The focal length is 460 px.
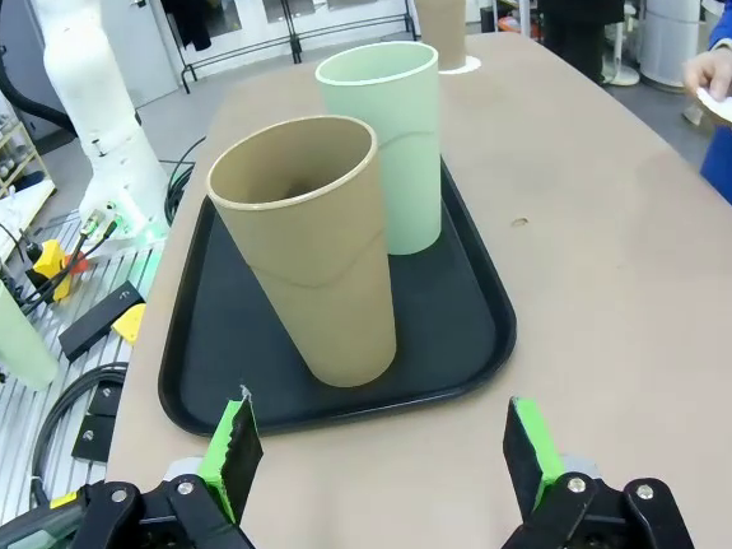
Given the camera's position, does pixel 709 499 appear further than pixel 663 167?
No

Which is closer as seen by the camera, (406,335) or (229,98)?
(406,335)

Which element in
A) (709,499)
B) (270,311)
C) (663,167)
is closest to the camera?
(709,499)

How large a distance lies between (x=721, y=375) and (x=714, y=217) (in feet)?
0.620

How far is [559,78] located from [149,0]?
379.5 centimetres

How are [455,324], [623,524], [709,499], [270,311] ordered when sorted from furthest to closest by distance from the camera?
[270,311] > [455,324] > [709,499] > [623,524]

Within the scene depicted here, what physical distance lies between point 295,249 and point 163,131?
328.0 cm

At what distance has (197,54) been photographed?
3.465 meters

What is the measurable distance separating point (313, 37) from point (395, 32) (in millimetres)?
709

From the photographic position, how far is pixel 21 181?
2640 mm

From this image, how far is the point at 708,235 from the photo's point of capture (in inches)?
13.45

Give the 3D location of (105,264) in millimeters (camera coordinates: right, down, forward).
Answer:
(-457, -20, 723)

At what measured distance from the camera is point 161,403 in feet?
0.988

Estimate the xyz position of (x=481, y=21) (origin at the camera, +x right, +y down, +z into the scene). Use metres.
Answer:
(0.899, -1.997, 3.187)

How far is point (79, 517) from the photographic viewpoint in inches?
14.23

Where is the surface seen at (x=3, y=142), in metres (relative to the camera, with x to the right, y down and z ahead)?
(-2.400, -0.891, 2.297)

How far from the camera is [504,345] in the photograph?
290 mm

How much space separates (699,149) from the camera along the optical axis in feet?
6.098

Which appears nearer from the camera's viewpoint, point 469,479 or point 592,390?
point 469,479

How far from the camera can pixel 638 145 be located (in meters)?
0.459

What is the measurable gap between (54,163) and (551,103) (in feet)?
13.400

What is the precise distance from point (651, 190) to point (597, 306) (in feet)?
0.587

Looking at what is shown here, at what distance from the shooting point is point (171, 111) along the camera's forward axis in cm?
329.8
